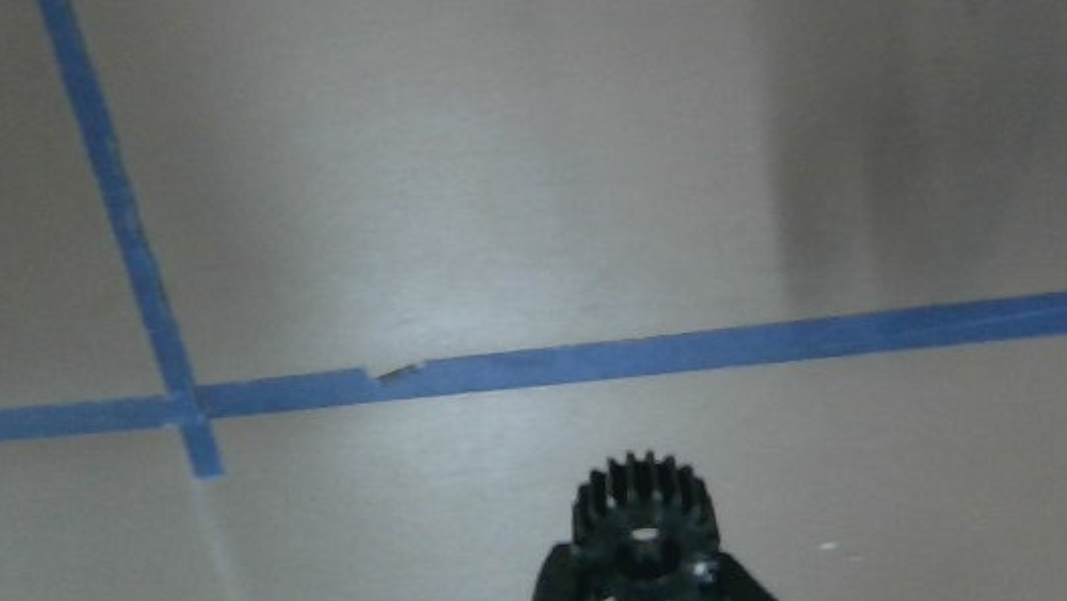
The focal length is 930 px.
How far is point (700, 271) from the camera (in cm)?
21.7
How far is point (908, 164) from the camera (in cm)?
20.1
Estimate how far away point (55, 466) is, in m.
0.271
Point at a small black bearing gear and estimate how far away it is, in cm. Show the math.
Position in the image: (642, 513)
Edges: (574, 547), (712, 516)
Size in pixels = √((712 - 574)² + (547 - 516)²) = 141 px
Real size ≈ 2.2 cm
Depth = focal length × real size / size in pixels = 930 × 2.2 / 141 = 14.5 cm
